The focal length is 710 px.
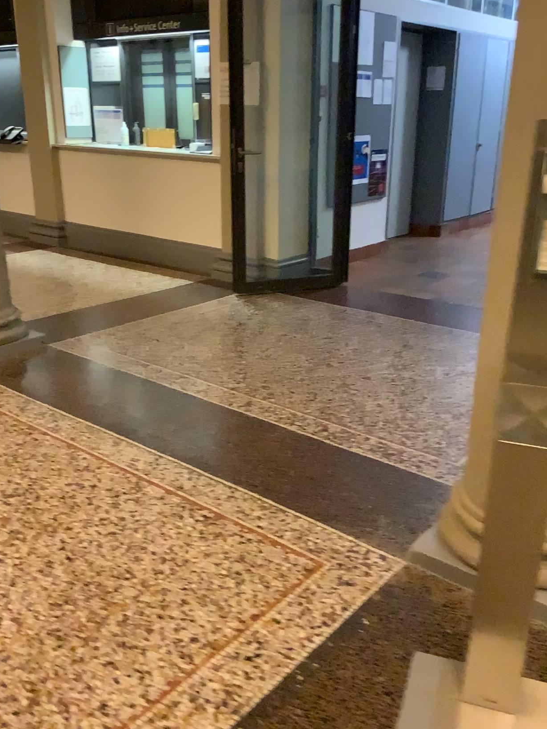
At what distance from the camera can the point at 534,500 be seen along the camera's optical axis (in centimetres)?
143

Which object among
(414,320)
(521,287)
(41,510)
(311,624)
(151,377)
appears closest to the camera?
(521,287)

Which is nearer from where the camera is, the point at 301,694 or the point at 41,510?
the point at 301,694

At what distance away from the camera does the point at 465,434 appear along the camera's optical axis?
3.01 metres

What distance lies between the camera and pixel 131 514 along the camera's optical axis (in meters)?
2.50

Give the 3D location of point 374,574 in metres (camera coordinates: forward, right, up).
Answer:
(2.18, 0.31, -0.65)

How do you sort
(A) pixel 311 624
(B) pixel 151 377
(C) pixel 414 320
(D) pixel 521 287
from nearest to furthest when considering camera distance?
(D) pixel 521 287
(A) pixel 311 624
(B) pixel 151 377
(C) pixel 414 320

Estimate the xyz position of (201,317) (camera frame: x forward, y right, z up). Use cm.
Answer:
(479, -49, 32)

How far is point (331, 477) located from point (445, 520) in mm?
638

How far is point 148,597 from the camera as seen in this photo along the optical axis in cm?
208

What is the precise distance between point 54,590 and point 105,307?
3.09 m

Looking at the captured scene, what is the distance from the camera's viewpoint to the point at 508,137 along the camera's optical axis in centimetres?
182

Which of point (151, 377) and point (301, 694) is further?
point (151, 377)

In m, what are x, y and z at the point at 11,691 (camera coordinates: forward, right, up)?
(1.76, -0.64, -0.80)

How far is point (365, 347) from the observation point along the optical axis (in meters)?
4.22

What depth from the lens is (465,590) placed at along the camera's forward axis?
210 cm

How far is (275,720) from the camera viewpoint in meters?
1.66

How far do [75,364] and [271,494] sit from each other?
1737 mm

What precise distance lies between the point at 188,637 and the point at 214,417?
144 centimetres

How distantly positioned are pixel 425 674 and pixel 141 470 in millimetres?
1404

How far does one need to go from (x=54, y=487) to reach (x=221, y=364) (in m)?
1.45

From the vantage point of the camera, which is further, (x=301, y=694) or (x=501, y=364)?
(x=301, y=694)

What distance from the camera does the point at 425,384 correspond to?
144 inches
